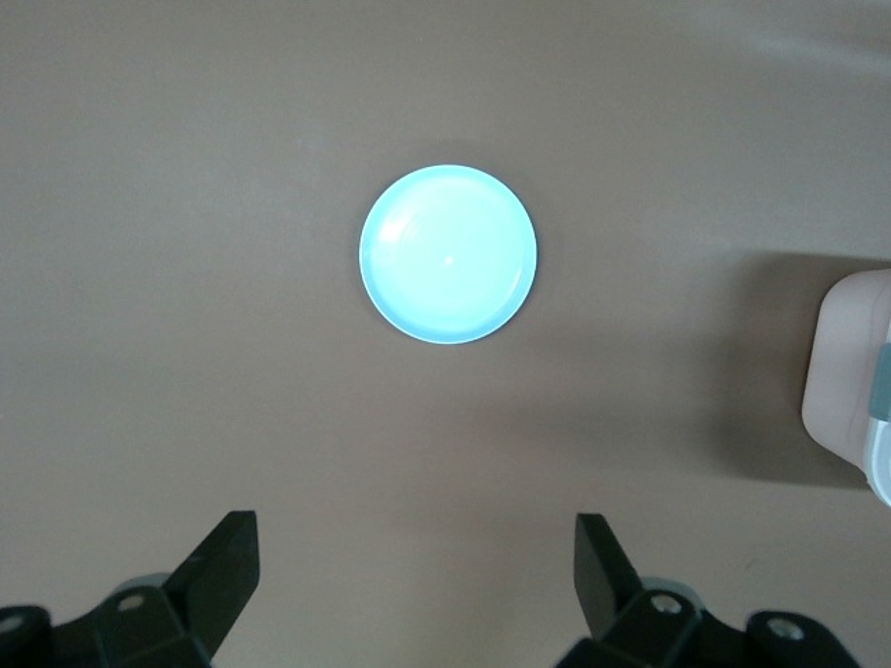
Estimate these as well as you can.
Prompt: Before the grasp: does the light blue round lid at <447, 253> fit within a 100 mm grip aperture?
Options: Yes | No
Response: No

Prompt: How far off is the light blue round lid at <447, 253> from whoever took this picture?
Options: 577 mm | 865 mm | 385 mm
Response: 577 mm

